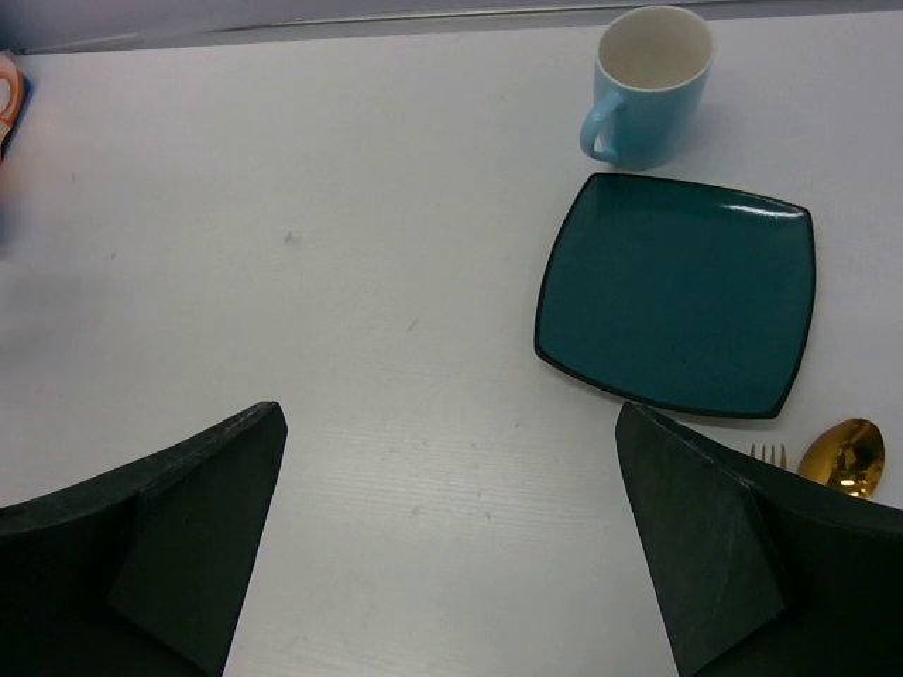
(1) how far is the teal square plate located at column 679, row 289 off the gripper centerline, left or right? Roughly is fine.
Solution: Right: 172 millimetres
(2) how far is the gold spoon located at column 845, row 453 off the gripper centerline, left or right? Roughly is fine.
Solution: Right: 247 millimetres
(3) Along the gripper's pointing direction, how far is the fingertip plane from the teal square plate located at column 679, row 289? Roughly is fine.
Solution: Roughly 216 millimetres
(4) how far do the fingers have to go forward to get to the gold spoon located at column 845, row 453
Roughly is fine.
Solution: Roughly 88 millimetres
